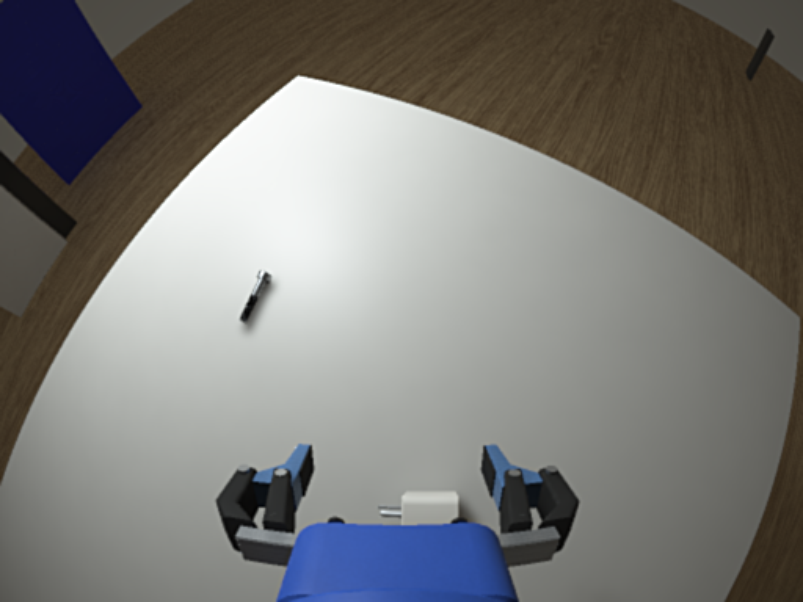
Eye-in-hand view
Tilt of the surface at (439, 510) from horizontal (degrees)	2
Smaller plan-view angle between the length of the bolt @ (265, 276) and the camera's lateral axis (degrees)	71
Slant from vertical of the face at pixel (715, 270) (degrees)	90
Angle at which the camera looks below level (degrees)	66
